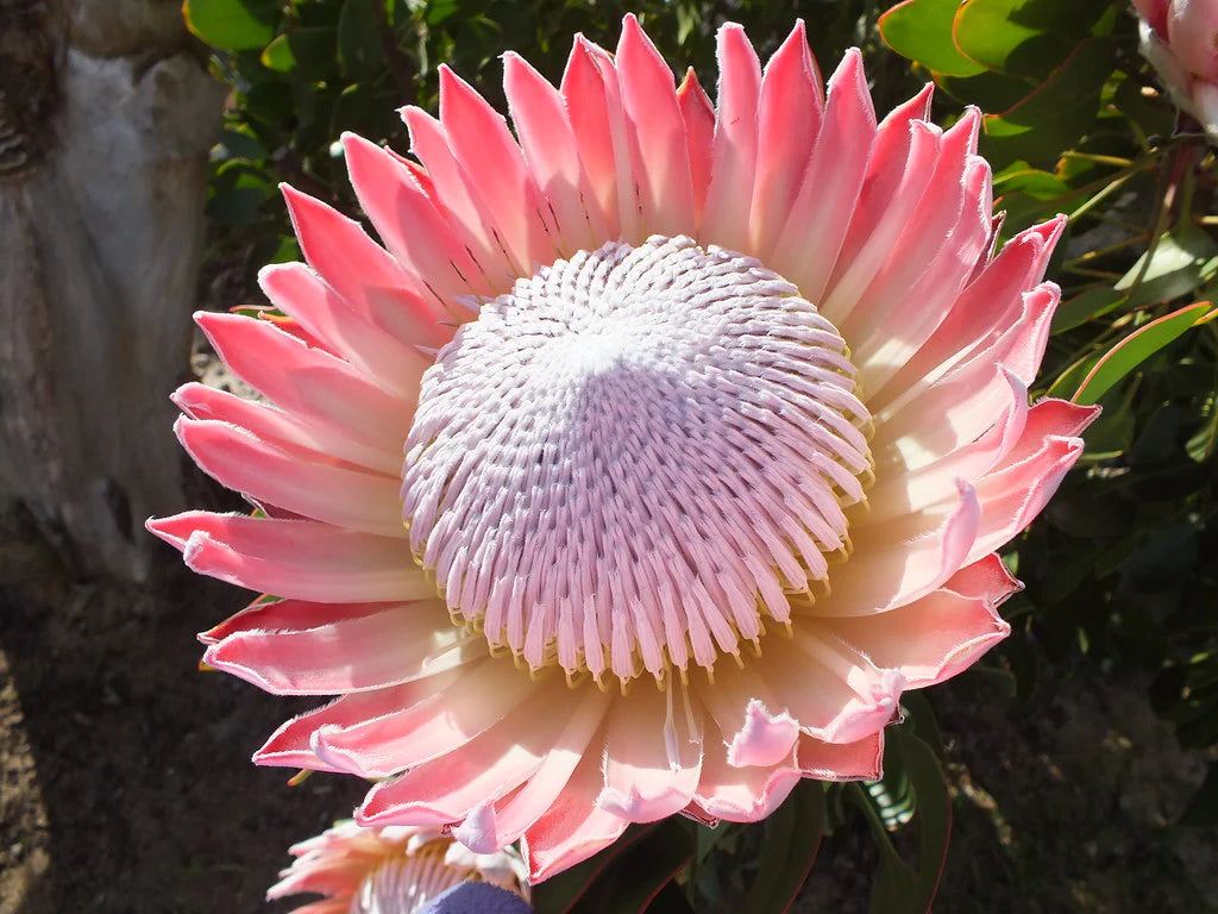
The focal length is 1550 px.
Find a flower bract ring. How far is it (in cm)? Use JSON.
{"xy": [631, 449], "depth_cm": 30.7}
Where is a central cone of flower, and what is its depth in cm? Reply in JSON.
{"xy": [636, 459], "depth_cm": 30.6}
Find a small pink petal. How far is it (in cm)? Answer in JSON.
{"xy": [296, 557], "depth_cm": 32.9}
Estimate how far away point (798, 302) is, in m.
0.325
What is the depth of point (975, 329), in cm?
30.5
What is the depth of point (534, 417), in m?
0.315
